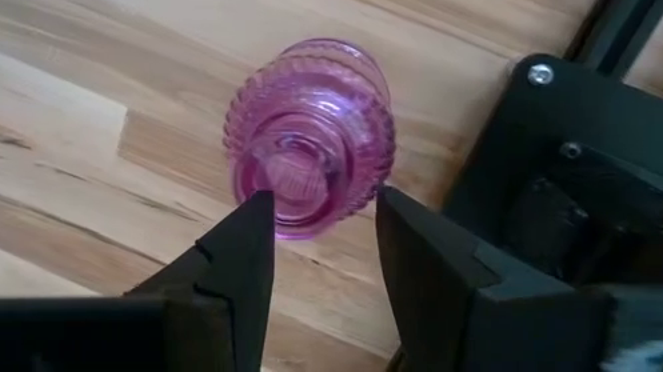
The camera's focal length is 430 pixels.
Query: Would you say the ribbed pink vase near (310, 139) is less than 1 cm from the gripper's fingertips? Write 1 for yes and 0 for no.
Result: 0
